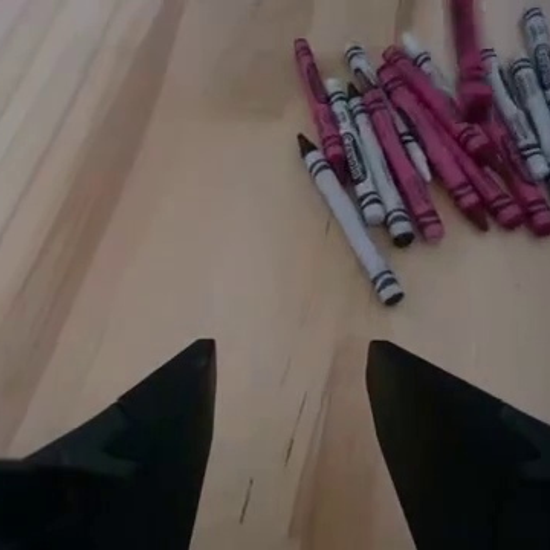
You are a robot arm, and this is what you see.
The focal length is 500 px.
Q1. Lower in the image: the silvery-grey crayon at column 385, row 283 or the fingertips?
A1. the fingertips

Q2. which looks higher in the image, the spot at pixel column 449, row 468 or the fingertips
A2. the fingertips

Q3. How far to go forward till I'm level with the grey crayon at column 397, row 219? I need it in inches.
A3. 4.1 inches

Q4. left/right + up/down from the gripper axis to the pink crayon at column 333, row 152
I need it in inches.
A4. right 1.0 inches / up 1.3 inches

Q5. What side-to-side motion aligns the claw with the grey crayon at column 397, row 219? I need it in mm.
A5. right 50 millimeters

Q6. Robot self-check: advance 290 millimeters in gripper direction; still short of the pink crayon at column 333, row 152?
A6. no

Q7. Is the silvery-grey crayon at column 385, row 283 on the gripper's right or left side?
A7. right

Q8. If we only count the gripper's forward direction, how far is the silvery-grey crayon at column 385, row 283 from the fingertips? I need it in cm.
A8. 8.2 centimeters

